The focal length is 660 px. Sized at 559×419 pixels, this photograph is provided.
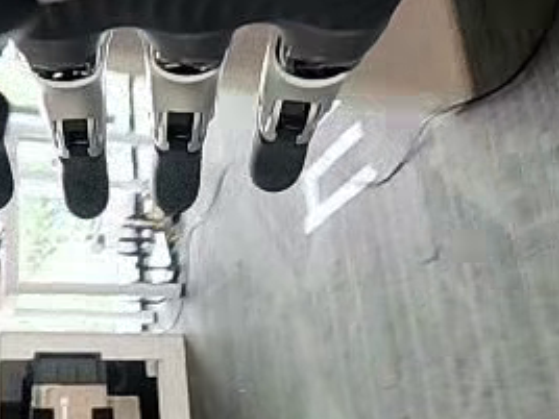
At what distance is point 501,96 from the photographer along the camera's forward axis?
1.172 metres

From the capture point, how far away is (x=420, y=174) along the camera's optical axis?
134.2cm

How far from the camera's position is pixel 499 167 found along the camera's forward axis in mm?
1163

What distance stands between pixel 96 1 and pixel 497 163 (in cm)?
113.7

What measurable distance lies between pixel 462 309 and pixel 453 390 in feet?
0.466

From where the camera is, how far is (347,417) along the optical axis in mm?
1506

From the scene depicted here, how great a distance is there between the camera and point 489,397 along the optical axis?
1.135 meters

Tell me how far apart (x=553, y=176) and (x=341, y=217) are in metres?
0.567

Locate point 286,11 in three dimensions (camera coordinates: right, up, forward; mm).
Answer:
(0, 28, 103)

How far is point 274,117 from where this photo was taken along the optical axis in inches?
6.51

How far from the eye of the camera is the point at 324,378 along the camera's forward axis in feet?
5.265

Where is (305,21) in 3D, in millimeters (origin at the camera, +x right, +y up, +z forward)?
(3, 28, 108)

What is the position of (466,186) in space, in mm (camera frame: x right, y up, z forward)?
(300, 31, 1224)

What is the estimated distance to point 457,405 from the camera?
3.938 ft

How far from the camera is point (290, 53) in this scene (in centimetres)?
12.7

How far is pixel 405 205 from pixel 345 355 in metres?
0.376
